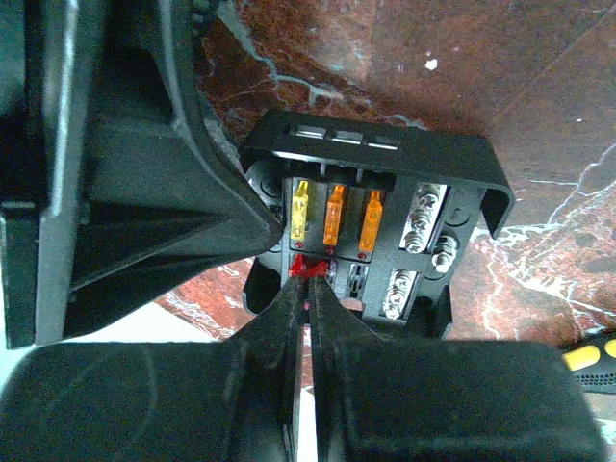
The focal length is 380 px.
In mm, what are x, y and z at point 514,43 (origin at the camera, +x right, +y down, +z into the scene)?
(61, -57, 112)

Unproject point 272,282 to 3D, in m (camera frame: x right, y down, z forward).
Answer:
(-0.018, 0.023, 0.177)

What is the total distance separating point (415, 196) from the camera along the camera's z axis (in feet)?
0.417

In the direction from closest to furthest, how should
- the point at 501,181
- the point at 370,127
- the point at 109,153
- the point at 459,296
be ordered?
1. the point at 109,153
2. the point at 501,181
3. the point at 370,127
4. the point at 459,296

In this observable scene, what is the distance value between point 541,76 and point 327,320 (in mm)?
100

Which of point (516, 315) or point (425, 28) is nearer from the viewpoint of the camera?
point (425, 28)

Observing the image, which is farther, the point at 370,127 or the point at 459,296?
the point at 459,296

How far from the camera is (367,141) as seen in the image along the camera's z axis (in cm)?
12.2

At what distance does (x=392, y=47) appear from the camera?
119 mm

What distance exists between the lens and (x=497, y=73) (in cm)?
11.8

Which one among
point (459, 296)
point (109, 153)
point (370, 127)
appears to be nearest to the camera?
point (109, 153)

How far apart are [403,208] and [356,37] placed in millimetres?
57

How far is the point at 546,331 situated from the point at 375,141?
14.2 centimetres

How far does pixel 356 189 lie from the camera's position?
0.411ft

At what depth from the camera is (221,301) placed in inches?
8.76

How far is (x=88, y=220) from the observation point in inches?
3.25

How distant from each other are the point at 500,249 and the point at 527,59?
0.079 metres

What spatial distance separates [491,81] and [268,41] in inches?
2.89

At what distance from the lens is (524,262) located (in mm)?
164

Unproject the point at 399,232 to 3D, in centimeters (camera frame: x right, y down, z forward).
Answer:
(3.1, -0.1, 13.3)

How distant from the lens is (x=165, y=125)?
0.199ft

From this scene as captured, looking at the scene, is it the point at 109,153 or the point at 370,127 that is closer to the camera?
the point at 109,153

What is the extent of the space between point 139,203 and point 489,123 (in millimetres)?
113
